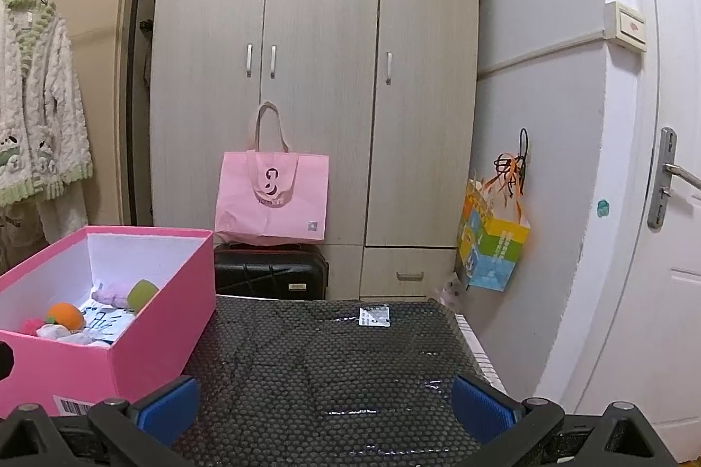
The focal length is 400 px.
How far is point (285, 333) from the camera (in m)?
0.488
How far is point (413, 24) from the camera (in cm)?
102.2
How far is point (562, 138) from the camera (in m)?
0.719
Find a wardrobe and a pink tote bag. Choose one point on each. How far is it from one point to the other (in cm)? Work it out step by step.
Wardrobe: pixel (345, 24), depth ~ 101.0 cm
Pink tote bag: pixel (272, 196), depth ~ 109.8 cm
Gap in the image plane ~ 58.7 cm
Depth gap = 109.8 - 101.0 = 8.8 cm
Distance = sqrt(gap in the image plane**2 + depth gap**2) = sqrt(58.7**2 + 8.8**2) = 59.4 cm
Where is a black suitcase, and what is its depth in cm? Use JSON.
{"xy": [290, 272], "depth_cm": 108.4}
